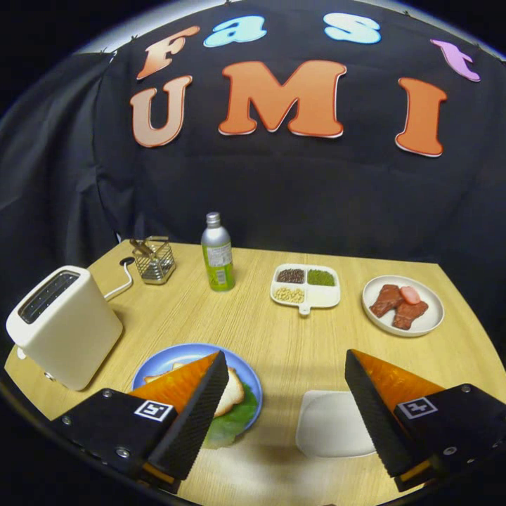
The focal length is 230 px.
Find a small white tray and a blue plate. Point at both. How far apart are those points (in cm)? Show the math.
Small white tray: pixel (320, 296), depth ≈ 49.8 cm
Blue plate: pixel (185, 352), depth ≈ 32.8 cm
Difference across the image ≈ 25.4 cm
Depth difference = 49.8 - 32.8 = 17.0 cm
Total distance = √(difference across the image² + depth difference²) = √(25.4² + 17.0²) = 30.6 cm
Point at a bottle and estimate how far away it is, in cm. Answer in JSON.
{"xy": [216, 239], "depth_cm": 45.3}
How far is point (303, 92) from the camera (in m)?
0.46
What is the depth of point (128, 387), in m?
0.26
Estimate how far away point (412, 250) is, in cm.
69.8
